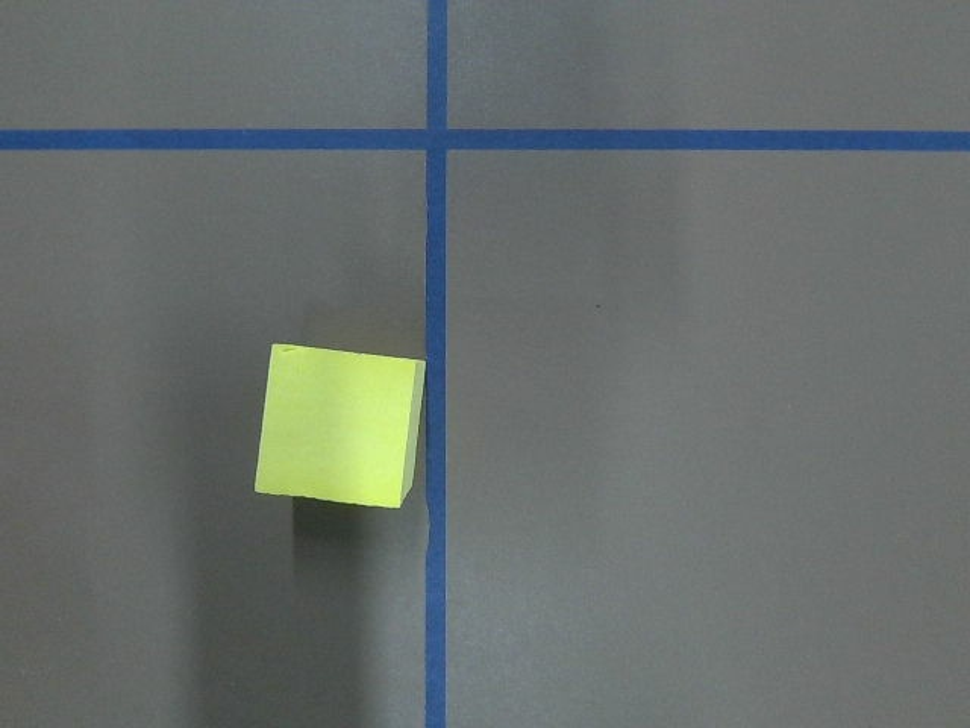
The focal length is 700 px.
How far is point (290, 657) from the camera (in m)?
0.349
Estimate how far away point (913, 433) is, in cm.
35.4
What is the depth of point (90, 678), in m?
0.348
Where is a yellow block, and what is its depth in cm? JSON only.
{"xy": [341, 410], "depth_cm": 28.9}
